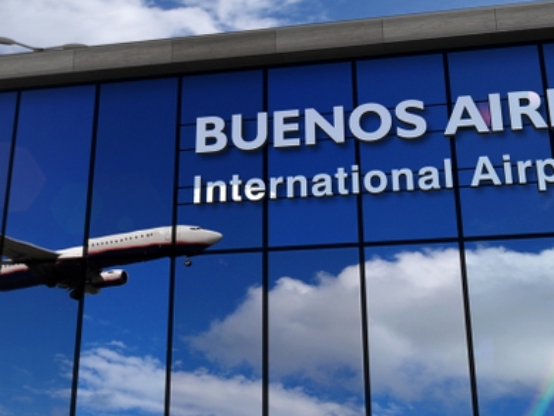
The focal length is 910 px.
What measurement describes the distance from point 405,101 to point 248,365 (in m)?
7.18

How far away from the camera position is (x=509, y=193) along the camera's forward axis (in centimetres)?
2014

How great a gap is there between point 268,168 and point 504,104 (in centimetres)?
568

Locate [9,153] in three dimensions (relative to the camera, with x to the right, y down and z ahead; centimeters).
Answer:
(-670, -137, 2263)

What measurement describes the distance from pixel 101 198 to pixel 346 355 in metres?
7.01

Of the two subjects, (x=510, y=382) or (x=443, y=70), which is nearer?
(x=510, y=382)

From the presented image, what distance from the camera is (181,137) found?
21985 mm

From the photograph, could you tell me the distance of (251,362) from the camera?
19609mm

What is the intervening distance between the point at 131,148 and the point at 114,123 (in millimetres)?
945

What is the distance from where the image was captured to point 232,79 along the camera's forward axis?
22.5 meters

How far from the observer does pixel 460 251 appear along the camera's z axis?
64.9 feet

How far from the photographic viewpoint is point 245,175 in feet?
70.2

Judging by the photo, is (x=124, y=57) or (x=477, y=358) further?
(x=124, y=57)

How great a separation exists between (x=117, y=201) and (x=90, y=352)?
11.9ft

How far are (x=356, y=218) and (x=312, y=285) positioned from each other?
1846 mm

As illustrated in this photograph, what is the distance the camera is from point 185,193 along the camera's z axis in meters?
21.3

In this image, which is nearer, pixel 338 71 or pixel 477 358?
pixel 477 358

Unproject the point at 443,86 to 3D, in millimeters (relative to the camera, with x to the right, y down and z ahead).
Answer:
(3934, -2876, 21500)

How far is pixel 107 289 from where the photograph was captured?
68.4 ft

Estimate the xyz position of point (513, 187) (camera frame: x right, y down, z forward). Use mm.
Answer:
(5241, -457, 20186)

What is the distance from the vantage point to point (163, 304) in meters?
20.5
